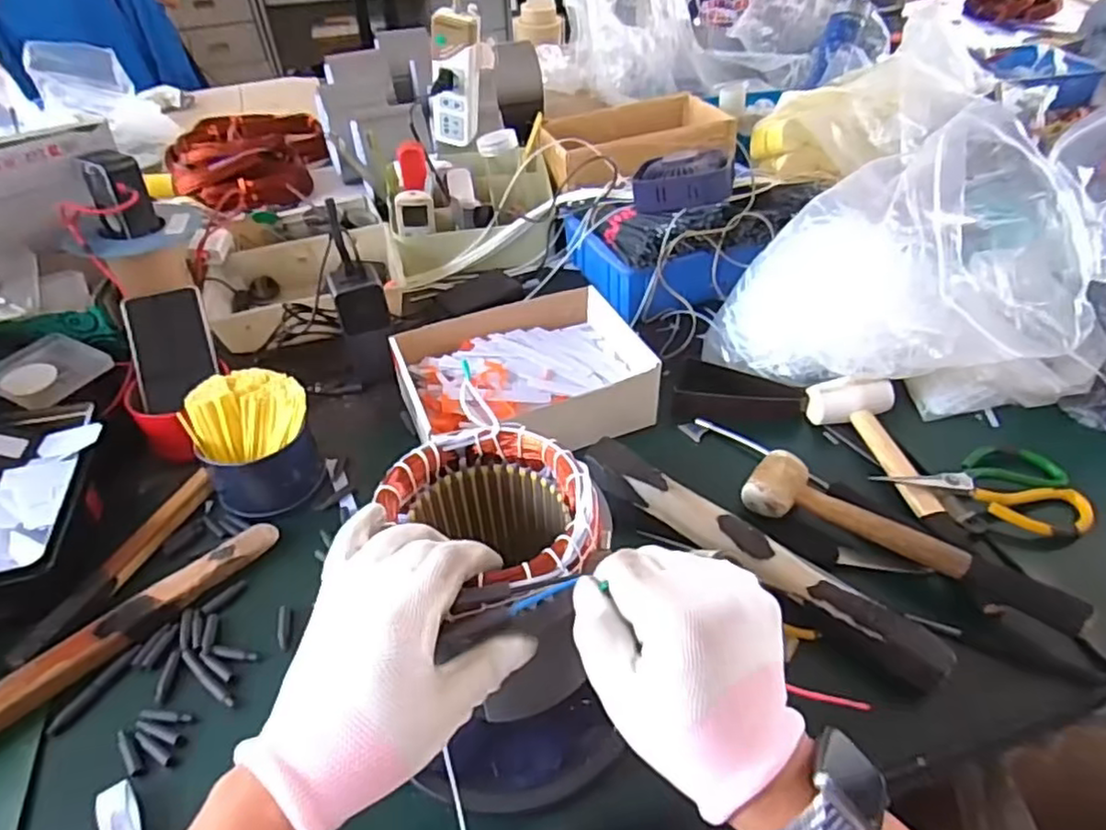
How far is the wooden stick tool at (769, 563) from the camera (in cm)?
54.3
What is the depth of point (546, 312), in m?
0.68
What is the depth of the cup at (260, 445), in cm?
62.6
